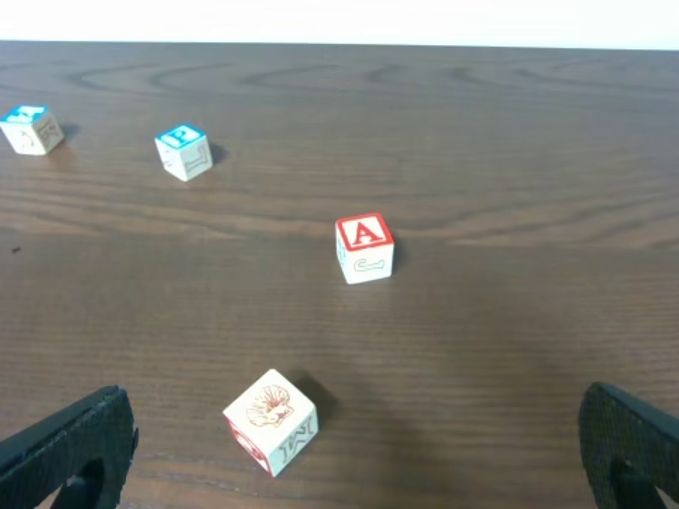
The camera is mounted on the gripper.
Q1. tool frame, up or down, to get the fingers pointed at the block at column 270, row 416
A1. down

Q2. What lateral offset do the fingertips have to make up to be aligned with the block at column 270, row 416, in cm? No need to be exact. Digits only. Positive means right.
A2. -4

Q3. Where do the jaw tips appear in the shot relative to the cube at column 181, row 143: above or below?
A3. below

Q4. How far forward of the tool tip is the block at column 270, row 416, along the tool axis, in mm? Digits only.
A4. 82

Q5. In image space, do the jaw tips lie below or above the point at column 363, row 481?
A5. above

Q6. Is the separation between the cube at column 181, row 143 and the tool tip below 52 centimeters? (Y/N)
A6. Y

